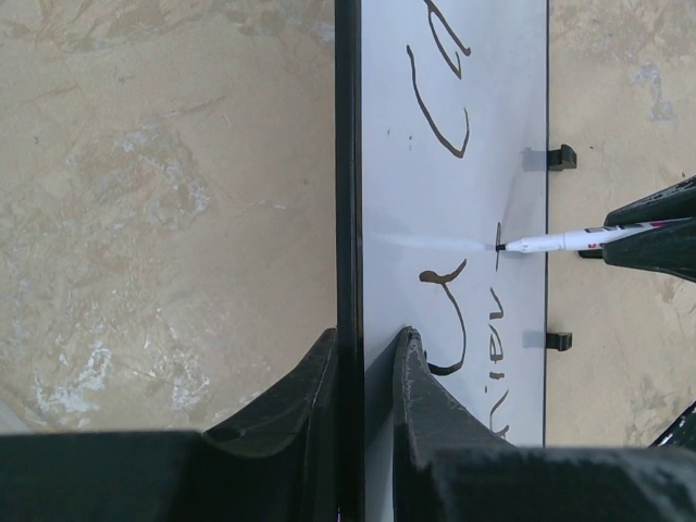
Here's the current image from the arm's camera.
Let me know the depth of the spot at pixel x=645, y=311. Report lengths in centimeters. 40.5
